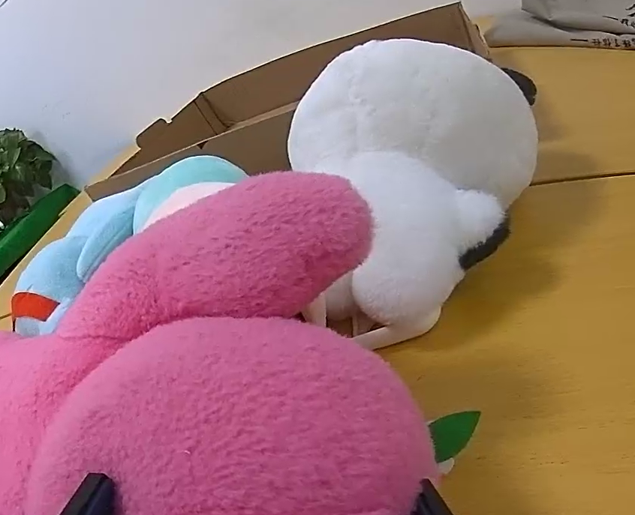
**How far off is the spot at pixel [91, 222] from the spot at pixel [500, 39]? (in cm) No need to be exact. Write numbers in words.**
sixty-four centimetres

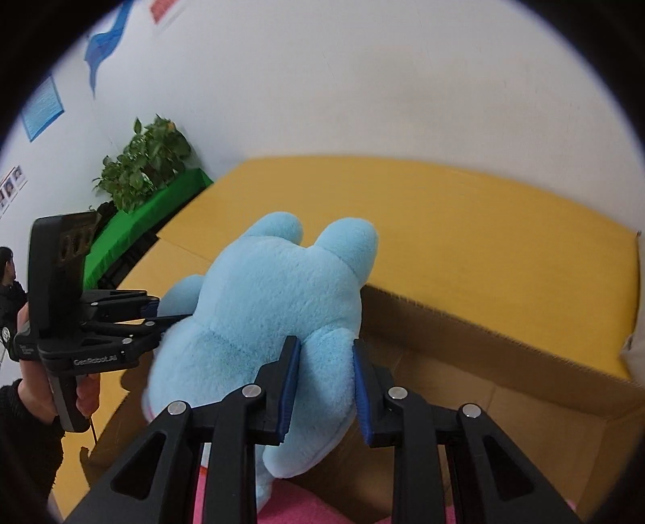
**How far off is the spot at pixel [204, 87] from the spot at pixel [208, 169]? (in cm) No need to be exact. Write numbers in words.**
forty centimetres

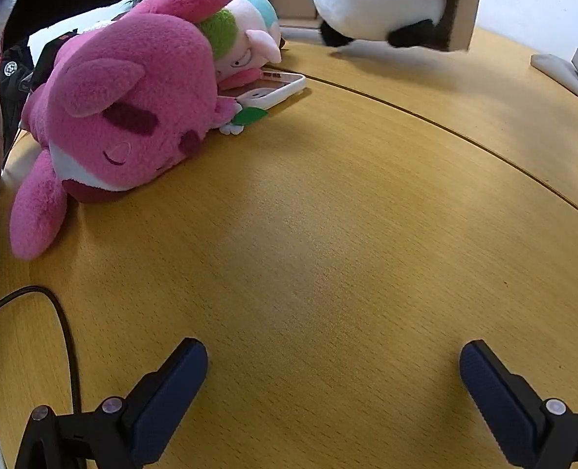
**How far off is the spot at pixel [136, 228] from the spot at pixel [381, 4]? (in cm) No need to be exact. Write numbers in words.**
thirty centimetres

